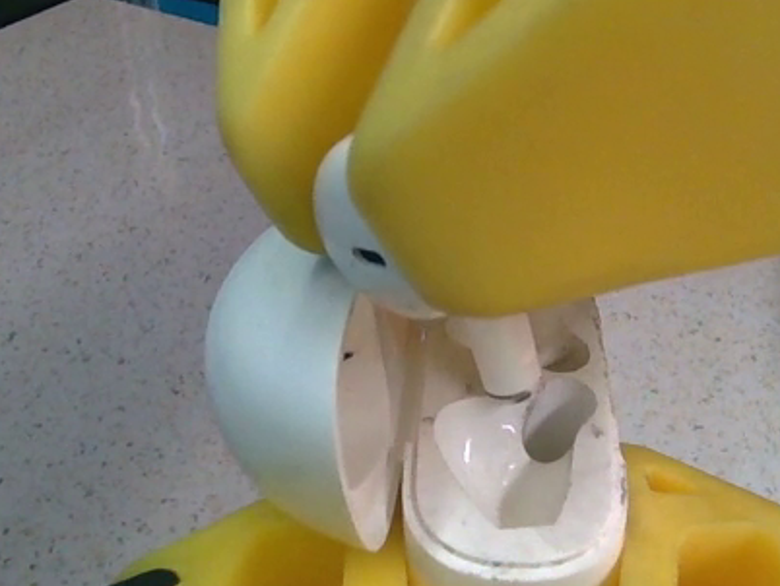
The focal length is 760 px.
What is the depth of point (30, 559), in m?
0.305
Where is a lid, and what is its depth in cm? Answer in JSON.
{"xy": [280, 394], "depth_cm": 5.8}
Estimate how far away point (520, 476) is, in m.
0.066
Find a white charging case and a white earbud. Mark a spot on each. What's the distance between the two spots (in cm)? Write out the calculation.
White charging case: at (513, 511), depth ≈ 6.3 cm
White earbud: at (348, 224), depth ≈ 5.3 cm
Offset in the image plane ≈ 2.7 cm
Depth offset = 6.3 − 5.3 = 1.0 cm
Straight-line distance = √(offset in the image plane² + depth offset²) = √(2.7² + 1.0²) = 2.9 cm
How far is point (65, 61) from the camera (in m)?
0.635
